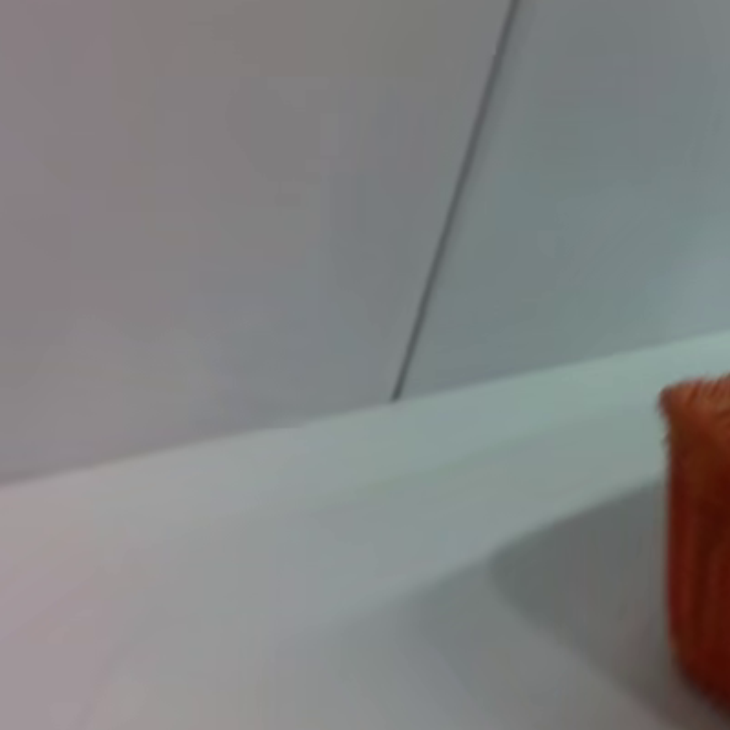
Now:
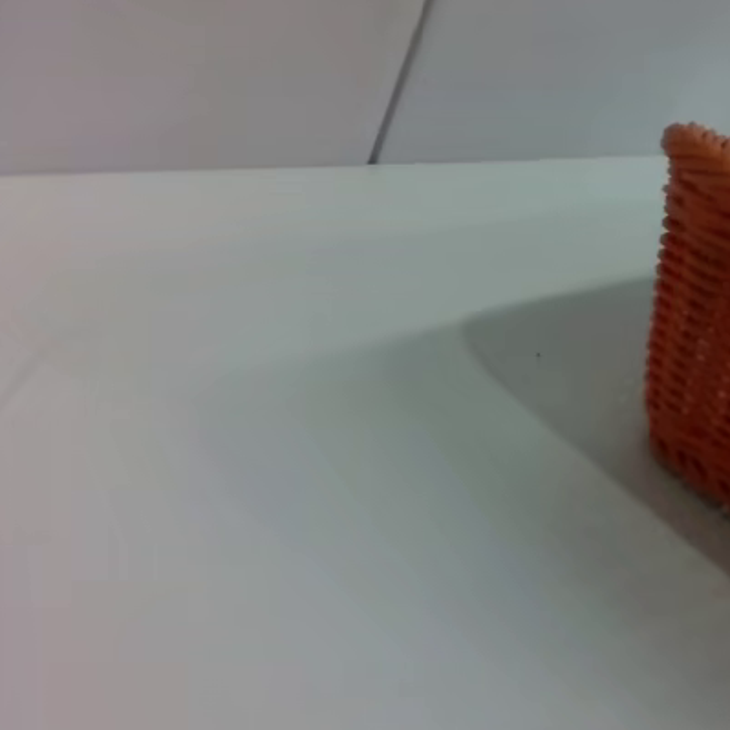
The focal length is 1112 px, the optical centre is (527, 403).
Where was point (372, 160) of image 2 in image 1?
[395, 396]
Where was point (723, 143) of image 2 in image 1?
[712, 391]
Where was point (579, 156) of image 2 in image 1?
[586, 361]
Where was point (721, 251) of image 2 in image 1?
[723, 504]
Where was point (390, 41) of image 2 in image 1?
[409, 302]
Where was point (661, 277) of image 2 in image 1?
[670, 526]
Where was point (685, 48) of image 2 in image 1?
[675, 257]
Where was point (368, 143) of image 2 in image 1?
[390, 383]
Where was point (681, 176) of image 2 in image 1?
[676, 442]
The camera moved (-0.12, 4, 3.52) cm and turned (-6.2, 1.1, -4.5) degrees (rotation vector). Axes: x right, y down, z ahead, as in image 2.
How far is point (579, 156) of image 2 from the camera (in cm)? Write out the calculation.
Match in image 1: (586, 361)
Lens distortion: small
With the camera's turn undone = (586, 361) rotated by (6.2, -1.1, 4.5) degrees = (573, 244)
Parallax in y = 244 - 156 = 88 px
Pixels from centre = 244 - 403 = -159 px
Depth = (focal length × move down - pixels from centre × move ahead) / parallax = (1112 × 4 - (-159) × 3.52) / 88 = (4448 - (-559.68)) / 88 = 5007.68 / 88 = 56.9 cm
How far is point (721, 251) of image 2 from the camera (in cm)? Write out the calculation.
Match in image 1: (723, 504)
Lens distortion: small
With the camera's turn undone = (723, 504) rotated by (6.2, -1.1, 4.5) degrees = (696, 397)
Parallax in y = 397 - 251 = 146 px
Pixels from centre = 397 - 403 = -6 px
Depth = (focal length × move down - pixels from centre × move ahead) / parallax = (1112 × 4 - (-6) × 3.52) / 146 = (4448 - (-21.12)) / 146 = 4469.12 / 146 = 30.6 cm
